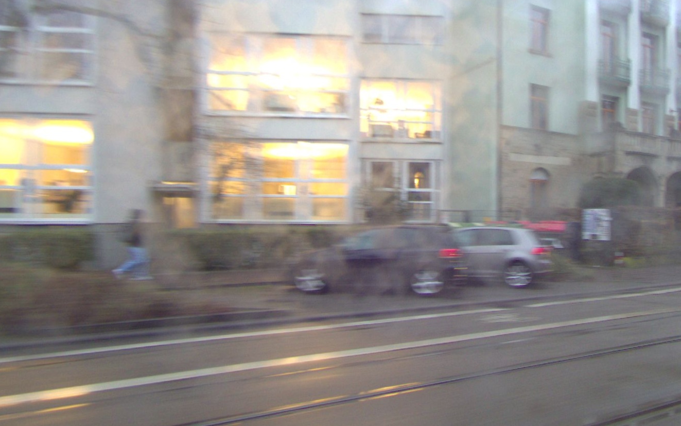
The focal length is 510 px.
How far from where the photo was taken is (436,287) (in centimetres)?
1022

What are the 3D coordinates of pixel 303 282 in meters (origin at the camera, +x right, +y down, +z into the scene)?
(-0.78, 1.45, 11.25)

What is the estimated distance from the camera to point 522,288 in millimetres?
11097

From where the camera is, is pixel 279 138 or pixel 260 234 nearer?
pixel 260 234

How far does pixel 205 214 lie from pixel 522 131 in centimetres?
1361

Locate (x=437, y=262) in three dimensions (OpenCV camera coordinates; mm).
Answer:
(1968, 972, 10092)

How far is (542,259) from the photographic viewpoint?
1150cm

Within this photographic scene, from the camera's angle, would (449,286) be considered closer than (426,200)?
Yes

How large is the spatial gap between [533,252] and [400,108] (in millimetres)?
13844

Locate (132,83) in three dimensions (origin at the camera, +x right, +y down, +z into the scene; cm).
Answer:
(-665, -402, 1721)

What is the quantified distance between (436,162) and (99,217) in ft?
47.9

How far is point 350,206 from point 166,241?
6.49 m

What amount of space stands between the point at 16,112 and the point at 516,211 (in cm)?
1804

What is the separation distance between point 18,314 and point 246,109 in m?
12.5

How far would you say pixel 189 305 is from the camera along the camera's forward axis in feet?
26.3

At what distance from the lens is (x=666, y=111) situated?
2532 cm

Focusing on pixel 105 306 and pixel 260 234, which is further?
pixel 260 234

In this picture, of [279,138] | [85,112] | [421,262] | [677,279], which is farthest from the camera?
[279,138]

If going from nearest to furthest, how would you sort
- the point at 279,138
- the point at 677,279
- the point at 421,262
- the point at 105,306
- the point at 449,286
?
the point at 105,306, the point at 421,262, the point at 449,286, the point at 677,279, the point at 279,138

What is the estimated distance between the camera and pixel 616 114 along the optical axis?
2387cm

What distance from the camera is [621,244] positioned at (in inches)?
623

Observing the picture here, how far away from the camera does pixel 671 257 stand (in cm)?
1684

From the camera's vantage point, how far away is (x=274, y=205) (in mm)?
18903
